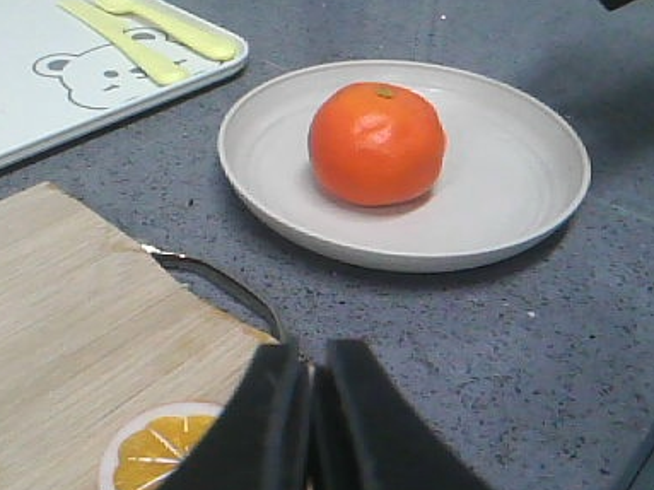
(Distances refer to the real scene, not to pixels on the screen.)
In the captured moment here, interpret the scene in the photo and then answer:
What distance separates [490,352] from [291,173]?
164mm

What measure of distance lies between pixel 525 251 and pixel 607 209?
65 mm

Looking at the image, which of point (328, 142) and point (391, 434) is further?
point (328, 142)

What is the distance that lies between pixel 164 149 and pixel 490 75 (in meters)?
0.239

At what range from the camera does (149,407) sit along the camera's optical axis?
31.5 cm

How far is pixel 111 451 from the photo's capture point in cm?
29.6

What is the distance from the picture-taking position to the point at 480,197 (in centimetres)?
46.2

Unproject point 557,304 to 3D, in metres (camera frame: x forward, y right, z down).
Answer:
(0.396, 0.107, 0.028)

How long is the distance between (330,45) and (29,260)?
1.026 feet

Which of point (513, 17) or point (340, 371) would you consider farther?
point (513, 17)

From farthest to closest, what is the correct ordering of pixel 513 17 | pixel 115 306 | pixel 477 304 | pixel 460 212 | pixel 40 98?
pixel 513 17
pixel 40 98
pixel 460 212
pixel 477 304
pixel 115 306

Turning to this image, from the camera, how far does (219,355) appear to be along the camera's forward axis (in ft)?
1.107

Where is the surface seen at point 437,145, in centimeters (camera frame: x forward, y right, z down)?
(43.2, 5.7, -5.1)

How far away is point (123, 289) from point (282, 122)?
176 mm

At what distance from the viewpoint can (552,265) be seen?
419 millimetres

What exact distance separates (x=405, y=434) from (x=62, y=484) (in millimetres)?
227

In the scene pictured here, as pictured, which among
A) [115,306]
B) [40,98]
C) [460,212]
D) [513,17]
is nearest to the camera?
[115,306]

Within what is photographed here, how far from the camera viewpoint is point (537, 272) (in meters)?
0.415

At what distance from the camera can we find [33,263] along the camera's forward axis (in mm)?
376

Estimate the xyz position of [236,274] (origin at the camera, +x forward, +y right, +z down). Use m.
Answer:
(0.404, -0.044, 0.014)

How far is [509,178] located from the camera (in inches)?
18.65

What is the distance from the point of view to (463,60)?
0.601m

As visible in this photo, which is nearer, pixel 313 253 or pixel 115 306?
pixel 115 306
